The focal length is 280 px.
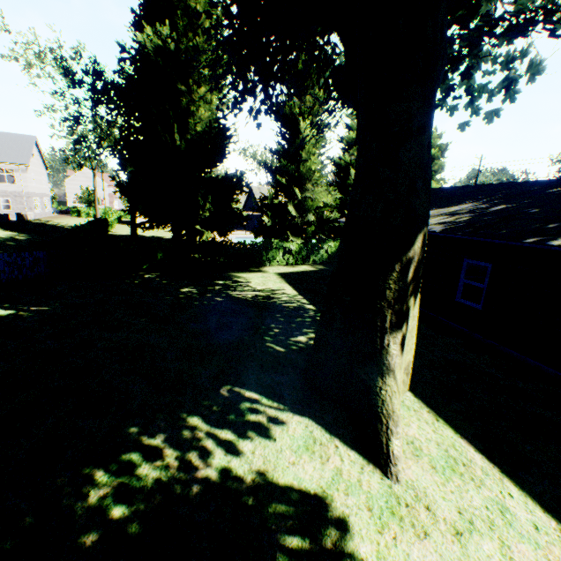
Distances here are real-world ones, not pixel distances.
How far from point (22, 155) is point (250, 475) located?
51.3m

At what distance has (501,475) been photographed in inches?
183

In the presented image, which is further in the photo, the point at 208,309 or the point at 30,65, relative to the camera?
the point at 30,65

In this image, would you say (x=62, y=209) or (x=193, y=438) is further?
(x=62, y=209)

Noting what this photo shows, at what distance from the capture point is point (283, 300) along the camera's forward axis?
42.7 ft

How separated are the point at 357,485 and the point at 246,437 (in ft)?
6.55

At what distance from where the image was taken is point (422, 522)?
3.87 meters

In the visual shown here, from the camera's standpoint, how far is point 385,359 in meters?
5.14

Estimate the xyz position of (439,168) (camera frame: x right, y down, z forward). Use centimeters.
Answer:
(1522, -1074, 2698)

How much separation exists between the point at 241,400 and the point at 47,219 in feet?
157

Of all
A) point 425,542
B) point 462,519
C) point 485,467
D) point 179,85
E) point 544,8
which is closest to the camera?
point 425,542

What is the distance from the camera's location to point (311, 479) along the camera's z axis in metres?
4.40

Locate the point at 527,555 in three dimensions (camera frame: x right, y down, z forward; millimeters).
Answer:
(3114, 3468, 3550)

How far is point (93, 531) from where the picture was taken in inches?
140

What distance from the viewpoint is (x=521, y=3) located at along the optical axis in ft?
27.6

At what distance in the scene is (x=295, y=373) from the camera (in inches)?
285

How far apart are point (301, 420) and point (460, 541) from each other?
2825 mm

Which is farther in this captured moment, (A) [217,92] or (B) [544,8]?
(A) [217,92]

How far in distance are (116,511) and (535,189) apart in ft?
52.4

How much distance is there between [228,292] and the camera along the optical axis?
13.8 m

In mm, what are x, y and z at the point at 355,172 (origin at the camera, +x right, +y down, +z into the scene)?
(1557, -2225, 5818)

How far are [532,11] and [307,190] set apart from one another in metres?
15.0

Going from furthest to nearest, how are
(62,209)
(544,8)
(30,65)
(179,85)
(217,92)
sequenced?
(62,209) > (30,65) > (217,92) > (179,85) > (544,8)
